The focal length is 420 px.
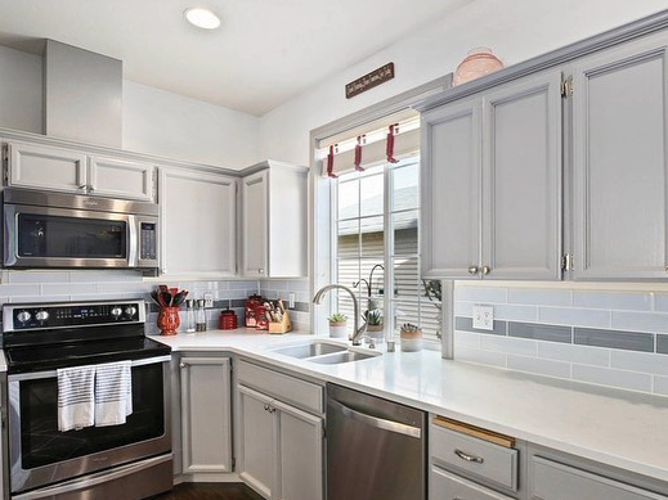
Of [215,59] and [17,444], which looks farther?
[215,59]

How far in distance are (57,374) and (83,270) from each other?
830 millimetres

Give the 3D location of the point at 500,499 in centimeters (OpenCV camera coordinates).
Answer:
(52, 78, 127)

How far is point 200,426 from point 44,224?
4.91 feet

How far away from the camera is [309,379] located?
2051 mm

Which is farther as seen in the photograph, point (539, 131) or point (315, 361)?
point (315, 361)

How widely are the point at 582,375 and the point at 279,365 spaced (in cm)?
142

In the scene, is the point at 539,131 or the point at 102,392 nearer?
the point at 539,131

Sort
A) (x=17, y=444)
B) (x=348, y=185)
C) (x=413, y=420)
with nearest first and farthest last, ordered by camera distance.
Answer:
(x=413, y=420)
(x=17, y=444)
(x=348, y=185)

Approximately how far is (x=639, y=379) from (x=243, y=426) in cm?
208

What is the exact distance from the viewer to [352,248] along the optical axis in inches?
120

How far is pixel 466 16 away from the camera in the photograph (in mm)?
2199

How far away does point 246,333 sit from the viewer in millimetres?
3199

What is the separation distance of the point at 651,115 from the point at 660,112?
0.08ft

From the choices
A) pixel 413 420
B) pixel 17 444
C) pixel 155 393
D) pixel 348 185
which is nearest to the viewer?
pixel 413 420

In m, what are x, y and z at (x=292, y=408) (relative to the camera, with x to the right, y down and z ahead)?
(-0.21, 0.81, 2.14)

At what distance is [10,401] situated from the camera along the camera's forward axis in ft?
7.00

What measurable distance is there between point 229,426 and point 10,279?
1.59 metres

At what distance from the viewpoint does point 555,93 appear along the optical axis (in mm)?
1519

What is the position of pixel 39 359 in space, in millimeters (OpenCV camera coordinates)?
(-1518, 568, 2250)

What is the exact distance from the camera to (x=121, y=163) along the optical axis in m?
2.79

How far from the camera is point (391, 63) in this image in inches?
102

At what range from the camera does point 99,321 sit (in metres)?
2.89
